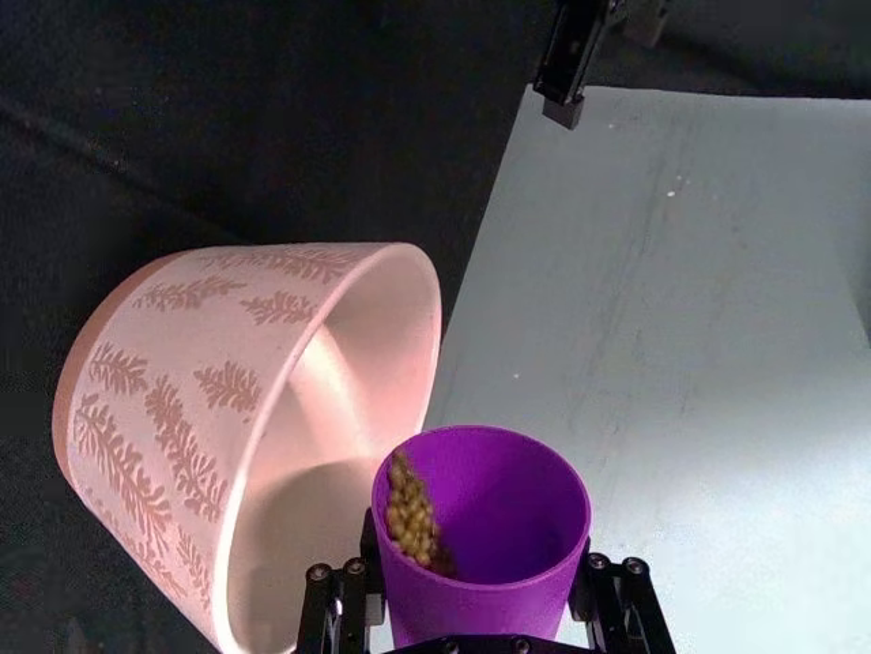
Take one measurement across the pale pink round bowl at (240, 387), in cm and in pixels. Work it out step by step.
Physical size ~ 9.8 cm
Edge pixels: (150, 577), (318, 244)
Apparent size = sqrt((318 - 150)**2 + (577 - 244)**2) = 373 px
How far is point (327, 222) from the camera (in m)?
0.264
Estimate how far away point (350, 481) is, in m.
0.227
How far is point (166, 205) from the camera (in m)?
0.167
